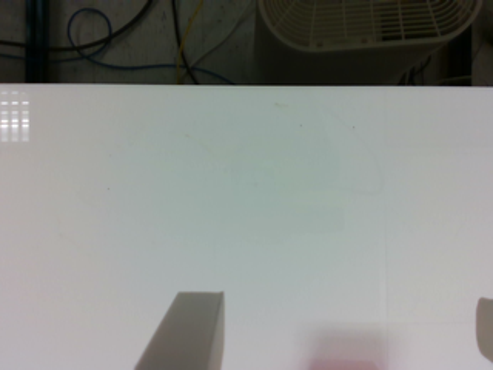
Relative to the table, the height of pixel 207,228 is 0.0 centimetres.
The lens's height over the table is 33.2 centimetres.
